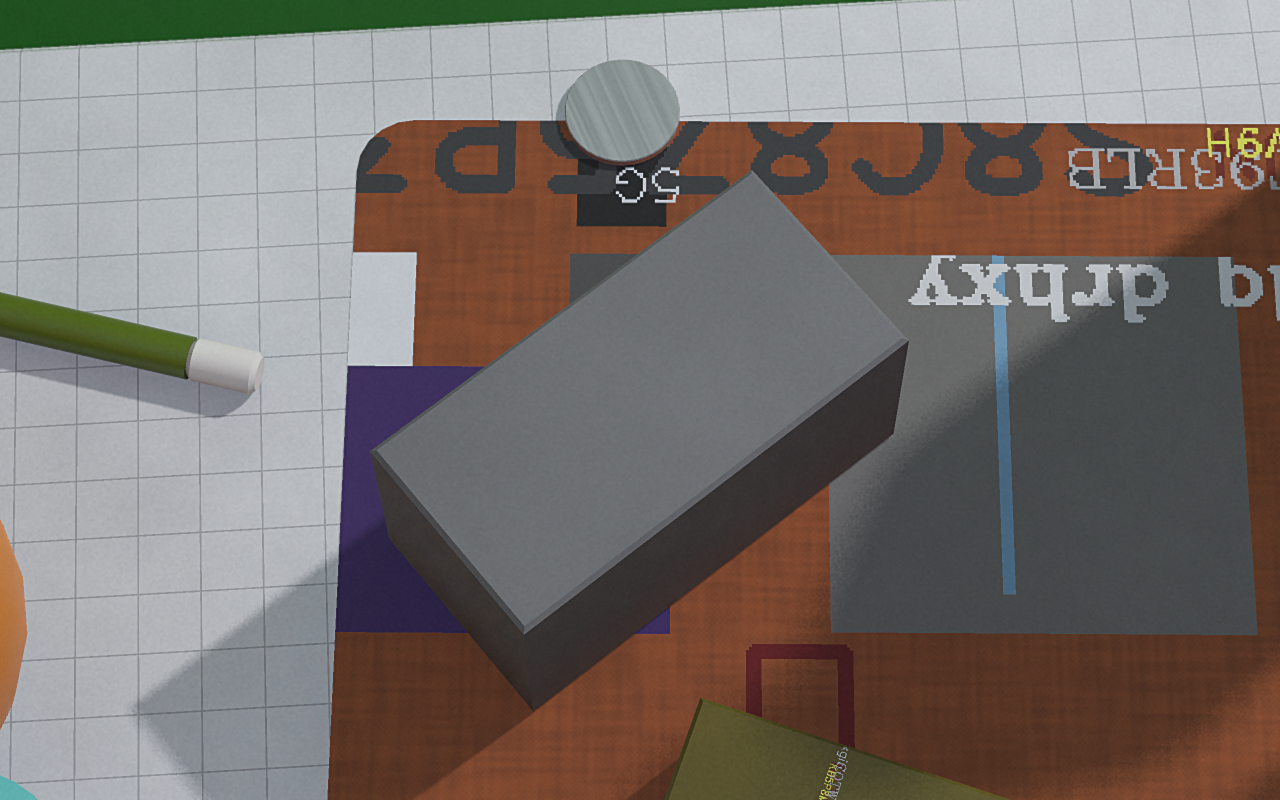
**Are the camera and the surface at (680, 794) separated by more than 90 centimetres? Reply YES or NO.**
NO

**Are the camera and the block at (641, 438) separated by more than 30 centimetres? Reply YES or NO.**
YES

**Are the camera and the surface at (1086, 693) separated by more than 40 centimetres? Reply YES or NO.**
YES

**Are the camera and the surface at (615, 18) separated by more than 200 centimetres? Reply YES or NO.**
NO

